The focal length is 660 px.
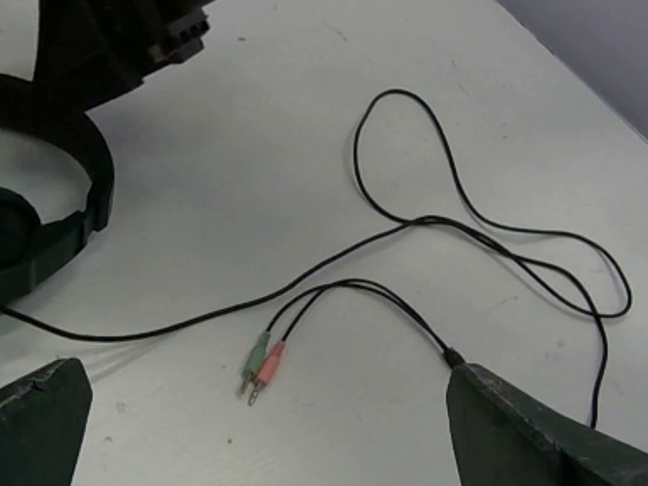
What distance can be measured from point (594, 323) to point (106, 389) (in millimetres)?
381

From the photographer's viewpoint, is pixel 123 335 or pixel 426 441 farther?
pixel 426 441

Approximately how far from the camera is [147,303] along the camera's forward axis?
401 mm

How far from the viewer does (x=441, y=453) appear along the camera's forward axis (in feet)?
1.337

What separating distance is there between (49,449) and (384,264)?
384mm

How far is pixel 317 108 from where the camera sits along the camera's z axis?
1.915 feet

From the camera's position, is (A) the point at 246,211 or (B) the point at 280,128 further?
(B) the point at 280,128

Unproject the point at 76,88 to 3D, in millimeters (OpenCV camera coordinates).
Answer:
(-142, -89, 380)

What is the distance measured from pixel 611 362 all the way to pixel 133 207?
37.5 cm

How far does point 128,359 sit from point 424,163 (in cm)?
32.3

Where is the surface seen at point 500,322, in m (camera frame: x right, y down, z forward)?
(0.132, 0.060, 0.499)

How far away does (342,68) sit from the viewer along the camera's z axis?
63.7 centimetres

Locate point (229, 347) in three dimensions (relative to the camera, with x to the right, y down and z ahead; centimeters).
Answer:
(-5.8, 6.4, 40.2)

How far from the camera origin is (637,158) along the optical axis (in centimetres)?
72.1

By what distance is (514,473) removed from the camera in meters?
0.105

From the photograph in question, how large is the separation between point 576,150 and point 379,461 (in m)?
0.435

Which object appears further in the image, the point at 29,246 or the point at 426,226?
the point at 426,226

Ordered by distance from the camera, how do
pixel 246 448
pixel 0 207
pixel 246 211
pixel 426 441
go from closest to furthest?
pixel 0 207 < pixel 246 448 < pixel 426 441 < pixel 246 211

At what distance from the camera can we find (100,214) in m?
0.401

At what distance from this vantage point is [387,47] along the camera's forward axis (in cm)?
68.7

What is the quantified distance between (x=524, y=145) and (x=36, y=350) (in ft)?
1.615

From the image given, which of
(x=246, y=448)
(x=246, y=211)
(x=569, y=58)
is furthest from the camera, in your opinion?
(x=569, y=58)

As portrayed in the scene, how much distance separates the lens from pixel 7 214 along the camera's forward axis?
0.335m
